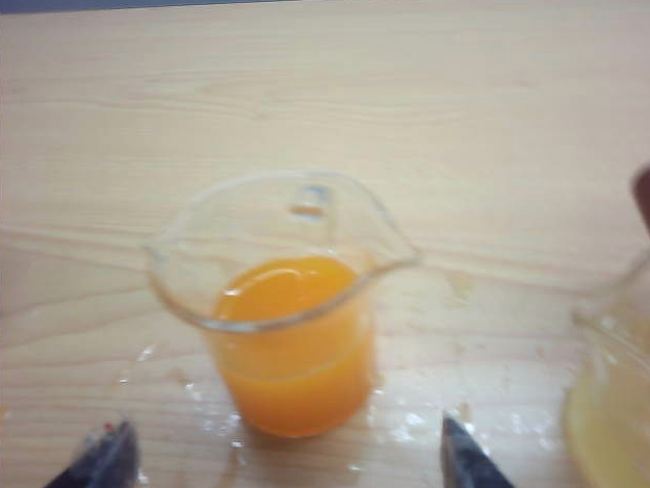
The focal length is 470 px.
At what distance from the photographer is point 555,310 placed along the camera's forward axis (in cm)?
16.8

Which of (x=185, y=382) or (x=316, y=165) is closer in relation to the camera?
(x=185, y=382)

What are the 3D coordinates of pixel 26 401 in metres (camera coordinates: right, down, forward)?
(-0.102, 0.054, 0.164)

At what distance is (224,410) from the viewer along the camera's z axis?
0.502 feet

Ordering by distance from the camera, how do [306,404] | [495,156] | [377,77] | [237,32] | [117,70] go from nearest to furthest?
[306,404], [495,156], [377,77], [117,70], [237,32]

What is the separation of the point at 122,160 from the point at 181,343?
14.6 cm

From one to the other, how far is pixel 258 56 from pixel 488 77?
0.577 feet

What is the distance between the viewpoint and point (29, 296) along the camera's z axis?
202 mm

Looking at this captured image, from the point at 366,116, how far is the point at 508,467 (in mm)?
210

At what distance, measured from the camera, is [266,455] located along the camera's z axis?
0.141m

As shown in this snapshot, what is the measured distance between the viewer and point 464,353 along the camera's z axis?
0.521ft

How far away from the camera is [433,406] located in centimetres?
14.6

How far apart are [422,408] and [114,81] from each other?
336mm

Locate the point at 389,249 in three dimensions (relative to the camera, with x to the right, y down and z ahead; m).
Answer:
(0.027, 0.002, 0.199)

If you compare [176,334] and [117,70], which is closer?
[176,334]

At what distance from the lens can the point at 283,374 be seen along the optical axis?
12.0cm

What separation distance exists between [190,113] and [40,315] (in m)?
0.166

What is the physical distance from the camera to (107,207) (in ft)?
0.797

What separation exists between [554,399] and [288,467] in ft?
0.272

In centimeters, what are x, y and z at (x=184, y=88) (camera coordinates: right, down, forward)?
(-10.0, -11.1, 34.1)

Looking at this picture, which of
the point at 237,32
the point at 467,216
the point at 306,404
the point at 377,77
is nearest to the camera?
the point at 306,404

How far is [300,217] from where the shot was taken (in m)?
0.221

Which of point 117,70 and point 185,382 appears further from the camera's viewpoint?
point 117,70
